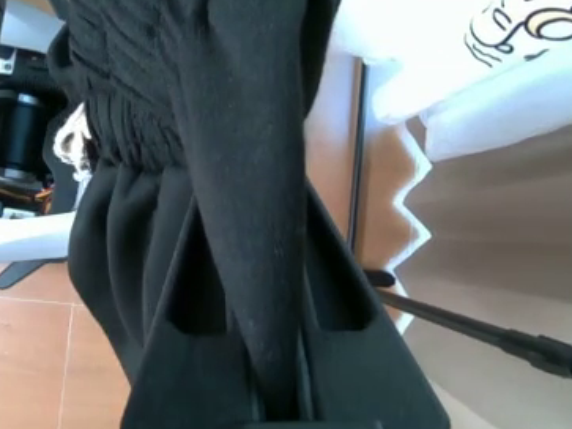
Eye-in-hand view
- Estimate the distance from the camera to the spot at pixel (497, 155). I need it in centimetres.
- 112.2 centimeters
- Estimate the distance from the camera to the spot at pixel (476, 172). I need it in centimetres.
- 119.3 centimeters
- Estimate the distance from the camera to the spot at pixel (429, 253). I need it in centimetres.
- 139.0 centimeters
